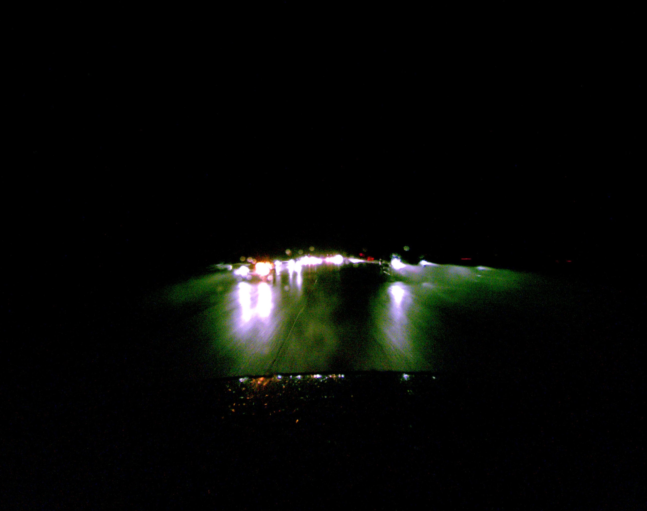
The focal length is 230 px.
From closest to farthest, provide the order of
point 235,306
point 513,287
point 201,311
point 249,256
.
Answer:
point 201,311
point 235,306
point 513,287
point 249,256

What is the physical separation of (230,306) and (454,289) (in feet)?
31.5

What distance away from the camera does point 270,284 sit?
14605 millimetres

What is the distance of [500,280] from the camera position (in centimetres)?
1010

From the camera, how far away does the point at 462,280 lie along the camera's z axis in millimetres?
12658

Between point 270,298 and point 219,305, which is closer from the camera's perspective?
point 219,305

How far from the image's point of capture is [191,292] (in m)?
12.1

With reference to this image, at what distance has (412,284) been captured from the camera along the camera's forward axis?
12508mm

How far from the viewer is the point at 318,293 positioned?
10.4 metres

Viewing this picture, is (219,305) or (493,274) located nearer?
(219,305)

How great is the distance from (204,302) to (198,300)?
2.35ft

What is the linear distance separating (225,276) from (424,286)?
18217 millimetres

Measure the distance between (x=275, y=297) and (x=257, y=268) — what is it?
8715 millimetres

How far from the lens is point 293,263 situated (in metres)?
45.6

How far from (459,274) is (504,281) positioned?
3.48 m

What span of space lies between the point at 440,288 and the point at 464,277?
3131mm

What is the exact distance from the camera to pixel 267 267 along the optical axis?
18214mm

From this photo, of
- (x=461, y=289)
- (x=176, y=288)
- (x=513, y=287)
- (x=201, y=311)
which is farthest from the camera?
(x=176, y=288)

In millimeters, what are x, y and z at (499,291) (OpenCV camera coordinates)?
(7436, 1403, 9659)

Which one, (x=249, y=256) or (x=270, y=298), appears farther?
(x=249, y=256)

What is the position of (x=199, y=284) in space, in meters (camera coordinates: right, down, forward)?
(-8.63, 1.84, 15.71)

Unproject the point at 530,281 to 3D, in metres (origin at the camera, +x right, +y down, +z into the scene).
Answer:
(7.76, 0.87, 8.58)

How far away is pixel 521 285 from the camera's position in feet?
29.5
